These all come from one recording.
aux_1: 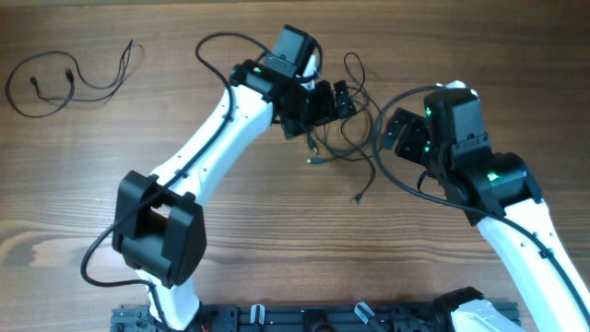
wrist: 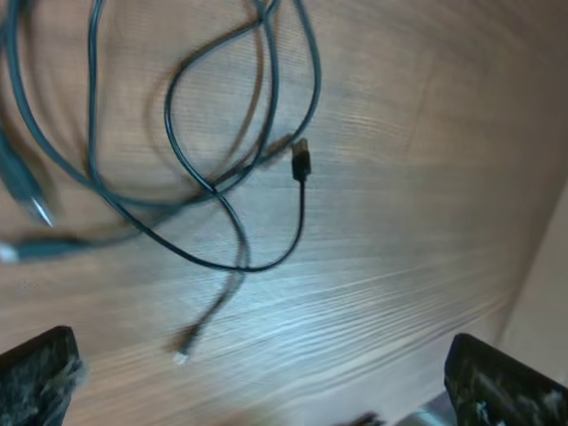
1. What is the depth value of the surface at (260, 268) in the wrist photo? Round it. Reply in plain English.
0.30 metres or so.
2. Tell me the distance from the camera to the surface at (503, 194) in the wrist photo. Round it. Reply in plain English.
Roughly 0.53 metres.
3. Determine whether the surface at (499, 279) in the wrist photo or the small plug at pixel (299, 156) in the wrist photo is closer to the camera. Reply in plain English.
It's the small plug at pixel (299, 156) in the wrist photo.
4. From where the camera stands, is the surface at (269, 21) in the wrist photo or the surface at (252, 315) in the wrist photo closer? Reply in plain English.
The surface at (269, 21) in the wrist photo sits closer.
